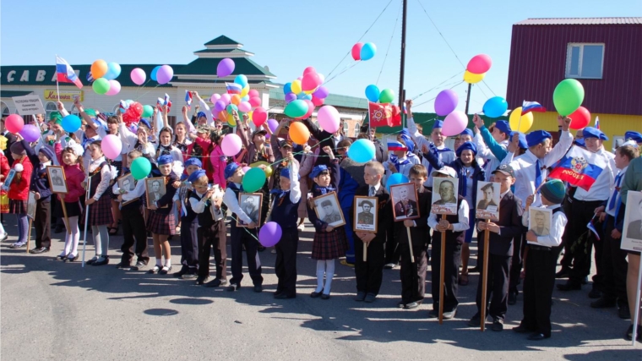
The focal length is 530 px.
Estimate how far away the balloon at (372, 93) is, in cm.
966.4
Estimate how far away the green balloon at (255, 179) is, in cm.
634.0
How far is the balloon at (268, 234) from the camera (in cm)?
605.9
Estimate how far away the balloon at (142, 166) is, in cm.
692.2
